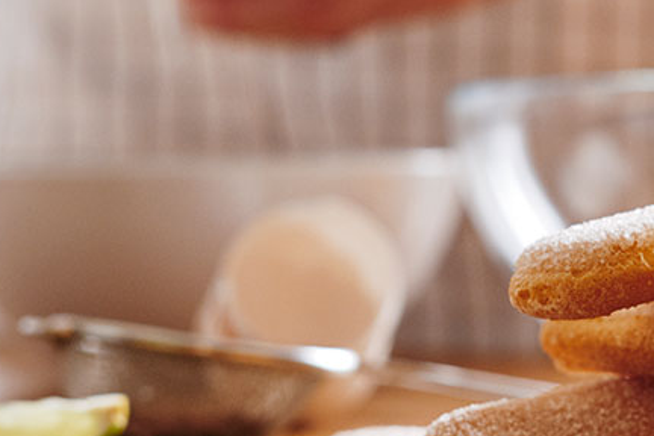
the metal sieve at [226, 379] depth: 68 cm
